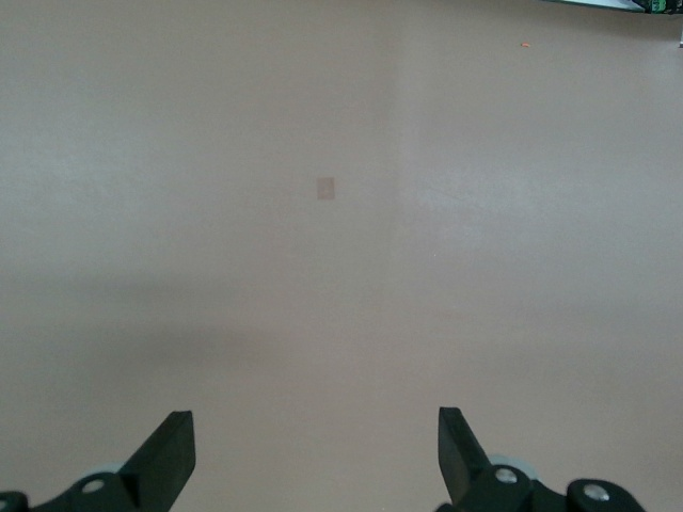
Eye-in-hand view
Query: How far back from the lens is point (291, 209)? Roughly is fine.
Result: 22 inches from the camera.
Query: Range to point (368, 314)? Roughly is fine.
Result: The depth is 23 inches.
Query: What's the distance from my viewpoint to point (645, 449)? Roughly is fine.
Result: It's about 25 inches away.
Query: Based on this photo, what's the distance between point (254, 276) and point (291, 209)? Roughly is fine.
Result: I get 4 inches.
